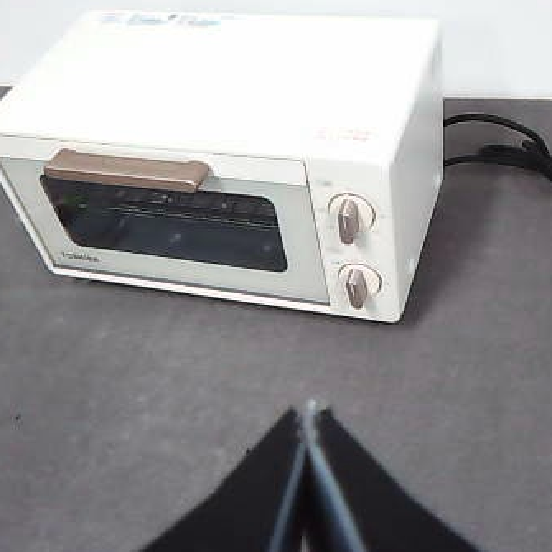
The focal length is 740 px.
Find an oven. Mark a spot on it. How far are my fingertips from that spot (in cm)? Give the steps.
Where the fingertips would meet: pixel (318, 461), depth ~ 12.3 cm
Oven: pixel (236, 89), depth ~ 61.6 cm
Ahead = object depth - fingertip depth = 61.6 - 12.3 = 49.3 cm
Right of the fingertips ~ -6.4 cm
Down from the fingertips ~ -19.0 cm
Straight-line distance = sqrt(ahead**2 + right**2 + down**2) = sqrt(49.3**2 + (-6.4)**2 + (-19.0)**2) = 53.2 cm
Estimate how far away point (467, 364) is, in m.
0.649
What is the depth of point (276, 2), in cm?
89.5
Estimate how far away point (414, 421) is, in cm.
61.5
